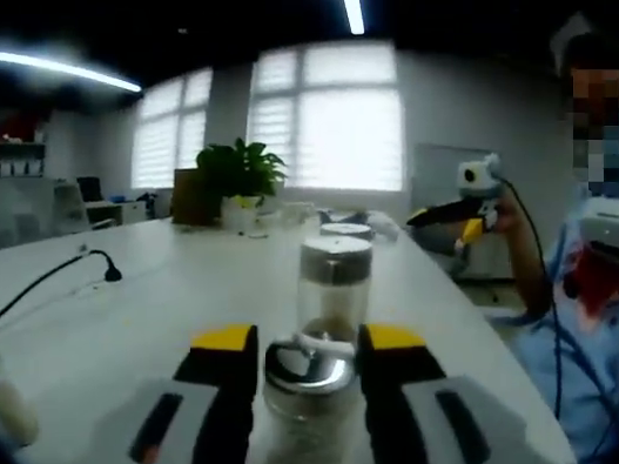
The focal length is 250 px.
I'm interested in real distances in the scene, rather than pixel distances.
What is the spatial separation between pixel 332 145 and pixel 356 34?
4.813 feet

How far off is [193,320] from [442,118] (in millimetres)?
2724

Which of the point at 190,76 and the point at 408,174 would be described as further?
the point at 190,76

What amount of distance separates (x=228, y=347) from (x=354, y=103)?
2698 millimetres

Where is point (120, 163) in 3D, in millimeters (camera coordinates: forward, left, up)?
(3416, 3511, 1199)

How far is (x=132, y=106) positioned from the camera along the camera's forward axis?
3193mm

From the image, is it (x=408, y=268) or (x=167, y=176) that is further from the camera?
(x=167, y=176)

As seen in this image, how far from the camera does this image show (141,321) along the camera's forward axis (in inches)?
9.57

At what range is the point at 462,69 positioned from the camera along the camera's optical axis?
191.7cm

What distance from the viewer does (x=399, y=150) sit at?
229.1cm

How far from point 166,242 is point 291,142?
2.171 meters

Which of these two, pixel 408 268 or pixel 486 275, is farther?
pixel 486 275

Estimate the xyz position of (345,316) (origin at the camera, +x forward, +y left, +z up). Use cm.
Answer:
(17.2, -2.7, -6.2)

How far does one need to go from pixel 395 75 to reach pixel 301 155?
4.605 feet

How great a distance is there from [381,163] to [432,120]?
0.760 m

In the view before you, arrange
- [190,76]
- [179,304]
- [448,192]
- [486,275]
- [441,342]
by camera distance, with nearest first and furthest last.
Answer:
1. [441,342]
2. [179,304]
3. [448,192]
4. [486,275]
5. [190,76]

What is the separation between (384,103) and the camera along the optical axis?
7.388ft

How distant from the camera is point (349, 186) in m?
2.480

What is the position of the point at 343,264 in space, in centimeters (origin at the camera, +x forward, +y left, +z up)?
(16.6, -2.3, -2.3)

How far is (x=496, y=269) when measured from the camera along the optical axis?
82.51 inches

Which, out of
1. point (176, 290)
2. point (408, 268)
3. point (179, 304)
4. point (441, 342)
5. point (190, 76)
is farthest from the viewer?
point (190, 76)

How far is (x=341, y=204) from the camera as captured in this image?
252.4 centimetres

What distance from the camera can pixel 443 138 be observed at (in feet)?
7.001
